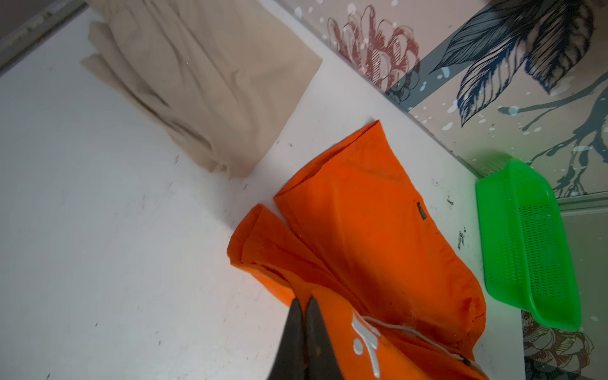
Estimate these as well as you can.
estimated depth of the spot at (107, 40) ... 26.9 cm.
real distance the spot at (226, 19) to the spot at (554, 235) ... 95.5 cm.
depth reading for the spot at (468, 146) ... 63.3 cm.
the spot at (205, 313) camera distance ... 26.9 cm.
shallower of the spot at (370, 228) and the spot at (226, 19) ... The spot at (226, 19).
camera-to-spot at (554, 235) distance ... 60.9 cm.
